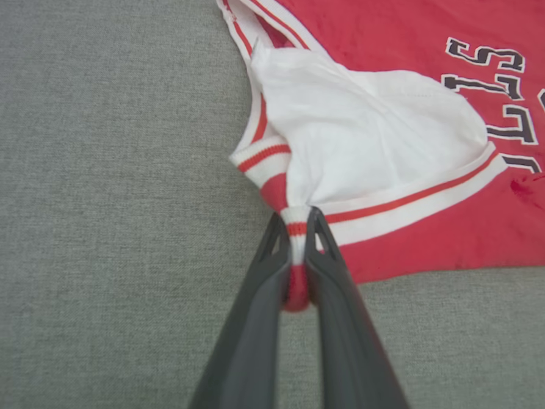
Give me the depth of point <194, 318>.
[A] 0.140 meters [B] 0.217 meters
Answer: A
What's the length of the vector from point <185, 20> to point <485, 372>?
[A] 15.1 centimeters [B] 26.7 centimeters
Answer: B
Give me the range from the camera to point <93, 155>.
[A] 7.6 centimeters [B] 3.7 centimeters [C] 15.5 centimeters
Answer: C
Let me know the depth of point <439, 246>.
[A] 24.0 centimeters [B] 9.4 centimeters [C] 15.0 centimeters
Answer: C
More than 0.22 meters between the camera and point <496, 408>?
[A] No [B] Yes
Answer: A
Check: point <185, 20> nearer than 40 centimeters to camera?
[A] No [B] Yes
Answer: B
